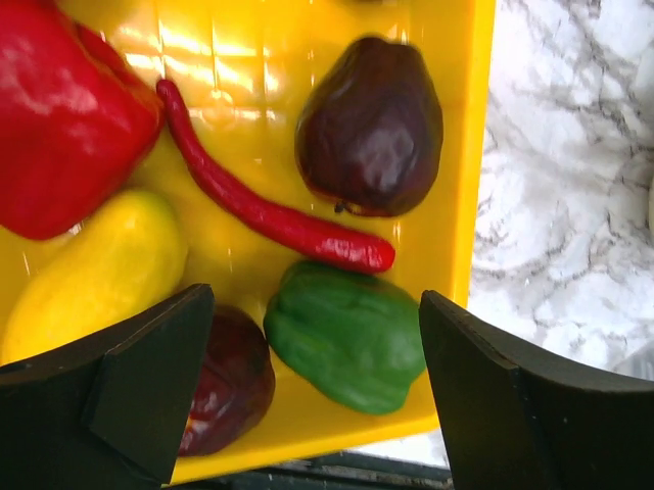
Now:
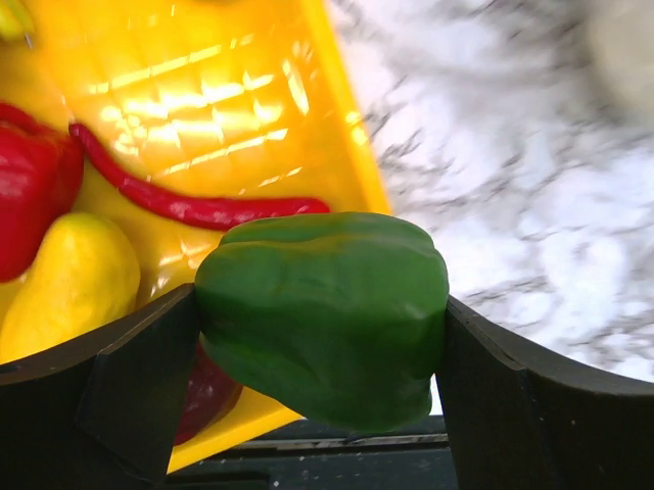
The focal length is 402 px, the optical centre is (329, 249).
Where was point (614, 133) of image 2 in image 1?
[638, 252]
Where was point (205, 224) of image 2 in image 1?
[272, 235]
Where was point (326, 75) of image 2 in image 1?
[463, 136]
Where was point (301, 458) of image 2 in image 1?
[270, 477]
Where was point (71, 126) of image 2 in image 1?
[160, 81]
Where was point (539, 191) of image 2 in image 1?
[564, 284]
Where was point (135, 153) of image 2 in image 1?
[213, 130]
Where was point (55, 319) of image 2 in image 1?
[96, 302]
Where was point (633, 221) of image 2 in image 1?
[624, 330]
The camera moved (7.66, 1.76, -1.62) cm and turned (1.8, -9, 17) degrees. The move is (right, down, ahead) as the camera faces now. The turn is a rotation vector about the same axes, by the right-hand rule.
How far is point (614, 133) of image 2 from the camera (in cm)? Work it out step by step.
Match in image 1: (638, 252)
Lens distortion: small
With the camera's turn undone = (638, 252) rotated by (-1.8, 9, -17) degrees = (738, 152)
Parallax in x = 738 - 614 = 124 px
Pixels from centre = 738 - 329 = 409 px
Depth = (focal length * move right - pixels from centre * move ahead) / parallax = (402 * 7.66 - 409 * (-1.62)) / 124 = (3079.32 - (-662.58)) / 124 = 3741.9 / 124 = 30.2 cm
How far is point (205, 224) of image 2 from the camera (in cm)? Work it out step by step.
Match in image 1: (272, 235)
Lens distortion: small
With the camera's turn undone = (272, 235) rotated by (-1.8, 9, -17) degrees = (335, 255)
Parallax in x = 335 - 205 = 130 px
Pixels from centre = 335 - 329 = 6 px
Depth = (focal length * move right - pixels from centre * move ahead) / parallax = (402 * 7.66 - 6 * (-1.62)) / 130 = (3079.32 - (-9.72)) / 130 = 3089.04 / 130 = 23.8 cm
